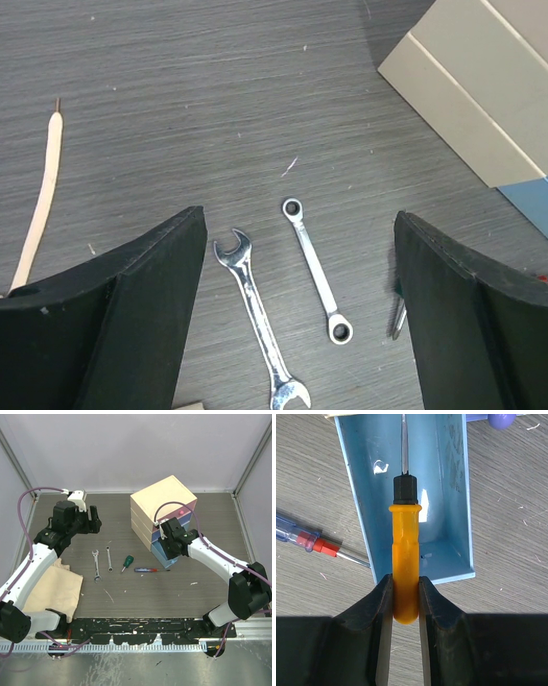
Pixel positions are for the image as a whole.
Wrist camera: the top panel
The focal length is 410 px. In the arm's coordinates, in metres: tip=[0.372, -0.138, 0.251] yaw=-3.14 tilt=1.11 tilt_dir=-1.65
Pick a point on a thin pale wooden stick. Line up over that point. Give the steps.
Thin pale wooden stick: pixel (42, 195)
Where the gripper would land: (256, 245)
Gap right in the picture ≈ -0.184 m
Gap up in the picture ≈ 0.037 m
Picture right, in the arm's axes = (cos(yaw), sin(yaw)) = (cos(-3.14), sin(-3.14)) = (-1.000, -0.002)
Picture up, in the arm's axes = (-sin(yaw), cos(yaw)) = (0.002, -1.000)
Move = gap right × picture right + gap up × picture up = -0.184 × (-1.000, -0.002) + 0.037 × (0.002, -1.000) = (0.184, -0.037) m
Target = tip + move = (0.372, -0.138) + (0.184, -0.037) = (0.556, -0.175) m
Distance to move = √(0.184² + (-0.037)²) = 0.188 m
Already lined up (within 0.02 m)? 0.188 ≥ 0.02, so no
